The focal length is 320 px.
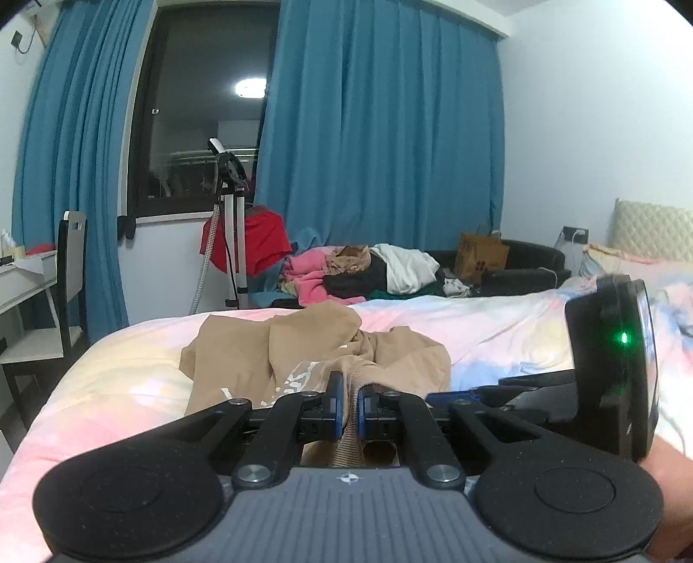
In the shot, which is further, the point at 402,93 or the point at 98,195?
the point at 402,93

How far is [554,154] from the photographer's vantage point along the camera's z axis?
1.477m

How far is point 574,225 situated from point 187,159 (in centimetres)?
215.7

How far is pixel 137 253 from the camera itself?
1388 mm

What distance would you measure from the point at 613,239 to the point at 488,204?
926 mm

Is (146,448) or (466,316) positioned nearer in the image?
(146,448)

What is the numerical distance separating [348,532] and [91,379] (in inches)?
20.09

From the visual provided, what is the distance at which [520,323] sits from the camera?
0.695 meters

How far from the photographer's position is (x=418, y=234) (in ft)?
5.984

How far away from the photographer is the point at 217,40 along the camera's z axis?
1.306m

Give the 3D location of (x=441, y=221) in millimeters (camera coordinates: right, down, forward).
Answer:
(558, -478, 1859)

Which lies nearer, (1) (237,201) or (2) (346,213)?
(1) (237,201)

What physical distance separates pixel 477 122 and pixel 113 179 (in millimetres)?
2117

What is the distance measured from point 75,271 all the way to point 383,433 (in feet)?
4.590

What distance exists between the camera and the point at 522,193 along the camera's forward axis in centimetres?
177.6

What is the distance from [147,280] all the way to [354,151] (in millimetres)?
1284

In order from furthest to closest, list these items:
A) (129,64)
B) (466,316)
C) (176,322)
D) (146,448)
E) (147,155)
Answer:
(147,155), (129,64), (466,316), (176,322), (146,448)

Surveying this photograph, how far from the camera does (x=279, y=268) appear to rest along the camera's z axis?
145.6cm

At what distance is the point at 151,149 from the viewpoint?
55.07 inches

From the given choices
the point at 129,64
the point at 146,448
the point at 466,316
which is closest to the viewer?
the point at 146,448

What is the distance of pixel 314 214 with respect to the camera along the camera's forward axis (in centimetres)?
161.1

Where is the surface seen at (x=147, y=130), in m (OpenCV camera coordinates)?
(-1.110, -0.942, 1.349)

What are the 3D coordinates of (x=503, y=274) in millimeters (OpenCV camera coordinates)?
(669, -113, 1286)
